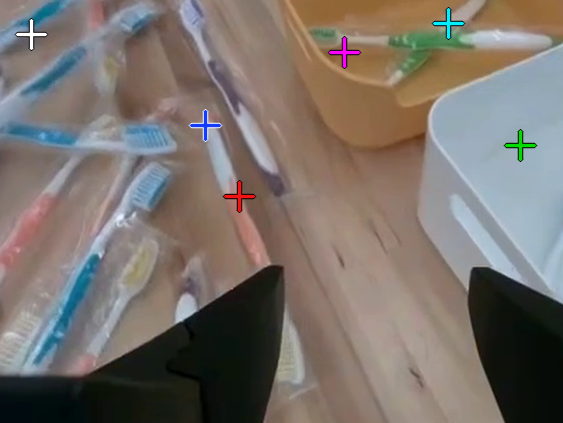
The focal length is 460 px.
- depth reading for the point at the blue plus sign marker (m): 0.313
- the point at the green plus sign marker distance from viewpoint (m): 0.278
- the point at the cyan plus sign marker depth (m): 0.330
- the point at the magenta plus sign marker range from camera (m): 0.329
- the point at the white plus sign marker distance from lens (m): 0.365
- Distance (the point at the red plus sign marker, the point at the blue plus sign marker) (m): 0.064
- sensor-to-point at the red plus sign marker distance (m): 0.280
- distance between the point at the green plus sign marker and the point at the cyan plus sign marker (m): 0.116
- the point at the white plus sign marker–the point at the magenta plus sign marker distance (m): 0.237
